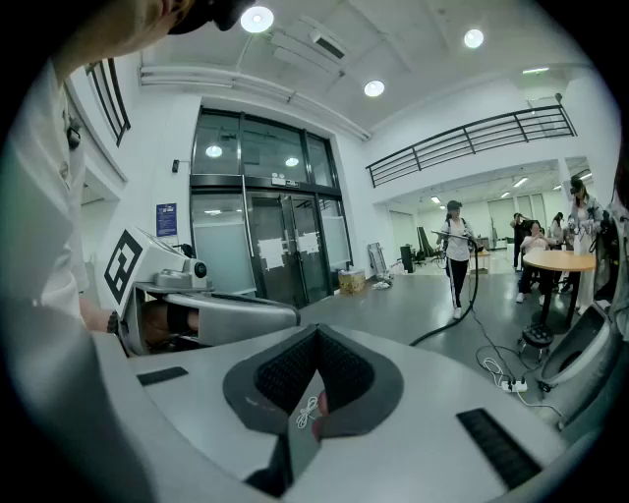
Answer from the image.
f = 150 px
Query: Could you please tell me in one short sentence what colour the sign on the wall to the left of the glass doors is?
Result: The sign is blue.
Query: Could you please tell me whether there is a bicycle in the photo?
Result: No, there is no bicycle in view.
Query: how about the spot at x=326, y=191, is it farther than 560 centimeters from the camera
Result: no
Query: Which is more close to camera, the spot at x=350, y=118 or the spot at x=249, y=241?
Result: the spot at x=249, y=241
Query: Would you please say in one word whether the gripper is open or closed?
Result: Open
